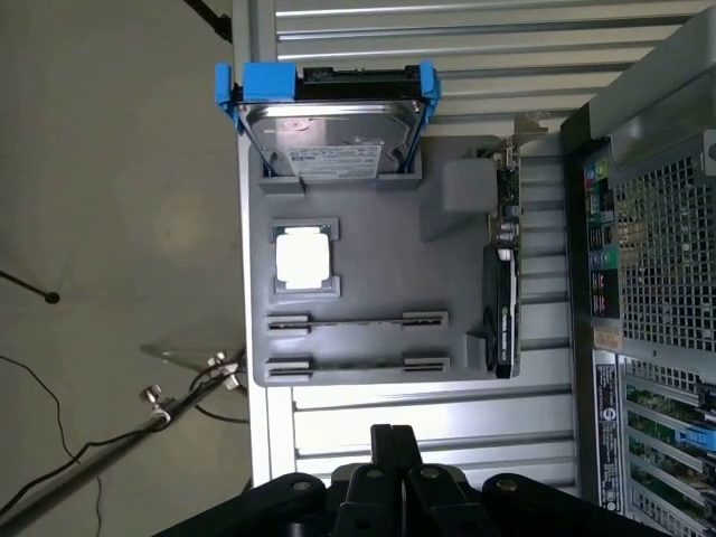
line length the grey tray seen at [369, 235] to the surface at [26, 427] ... 131.8 cm.
depth to the grey tray seen at [369, 235] ... 37.0 cm.
closer one (the surface at [182, 376], the surface at [584, 205]) ... The surface at [584, 205].
the surface at [38, 261] z distance from camera ... 122.3 cm.
which farther the surface at [76, 454] or the surface at [293, 85] ... The surface at [76, 454].
estimated depth of the surface at [311, 314] ... 36.4 cm.
